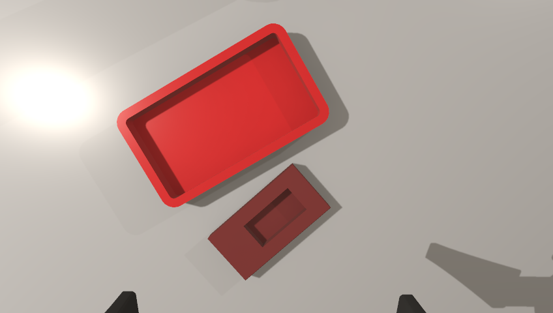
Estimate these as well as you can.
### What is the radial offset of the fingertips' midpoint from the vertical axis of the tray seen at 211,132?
about 9 centimeters

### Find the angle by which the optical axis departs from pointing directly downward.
about 4°

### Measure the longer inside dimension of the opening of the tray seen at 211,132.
about 15 centimeters

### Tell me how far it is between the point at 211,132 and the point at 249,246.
about 11 centimeters

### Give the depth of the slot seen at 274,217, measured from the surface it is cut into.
about 1 centimeter

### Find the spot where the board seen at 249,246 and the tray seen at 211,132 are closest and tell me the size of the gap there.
about 2 centimeters

